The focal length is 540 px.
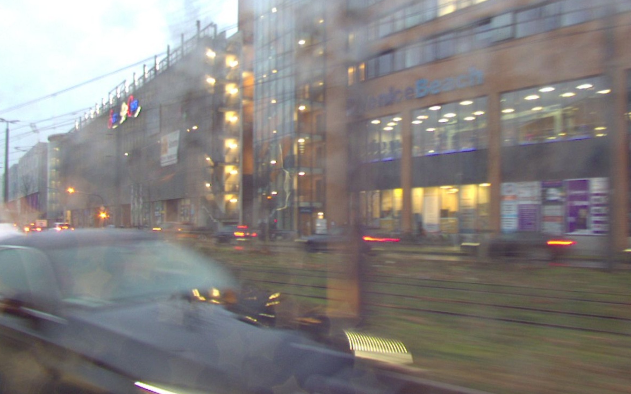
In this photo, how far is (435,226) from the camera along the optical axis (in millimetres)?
41266

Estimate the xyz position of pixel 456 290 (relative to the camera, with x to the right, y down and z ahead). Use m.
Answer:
(3.32, 2.15, 12.83)

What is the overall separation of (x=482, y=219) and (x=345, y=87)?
1352cm

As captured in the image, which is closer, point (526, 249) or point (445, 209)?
point (526, 249)

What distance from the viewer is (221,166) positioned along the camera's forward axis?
5978 cm

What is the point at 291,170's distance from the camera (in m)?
50.3

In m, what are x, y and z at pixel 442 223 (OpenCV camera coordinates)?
(9.53, 1.95, 40.87)

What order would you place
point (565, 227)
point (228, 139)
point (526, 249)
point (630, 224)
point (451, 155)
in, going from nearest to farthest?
point (526, 249), point (630, 224), point (565, 227), point (451, 155), point (228, 139)

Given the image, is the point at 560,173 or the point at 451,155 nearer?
the point at 560,173

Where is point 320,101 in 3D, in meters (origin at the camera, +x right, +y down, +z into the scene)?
(0.47, -9.07, 52.54)

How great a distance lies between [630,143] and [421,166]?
14.2 m

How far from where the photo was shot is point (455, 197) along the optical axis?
4013cm

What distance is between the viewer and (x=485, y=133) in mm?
18313

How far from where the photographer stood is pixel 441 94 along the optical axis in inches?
1611

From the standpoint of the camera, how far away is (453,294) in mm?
12387

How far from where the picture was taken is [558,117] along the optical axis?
37512 millimetres

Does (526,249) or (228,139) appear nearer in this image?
(526,249)

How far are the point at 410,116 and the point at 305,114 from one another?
14166 millimetres

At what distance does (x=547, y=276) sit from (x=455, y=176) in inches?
976

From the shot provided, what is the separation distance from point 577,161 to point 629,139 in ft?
9.83

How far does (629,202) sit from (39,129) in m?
35.3

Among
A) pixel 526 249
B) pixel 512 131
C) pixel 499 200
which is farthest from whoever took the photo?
pixel 499 200

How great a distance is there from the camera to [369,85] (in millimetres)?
5895
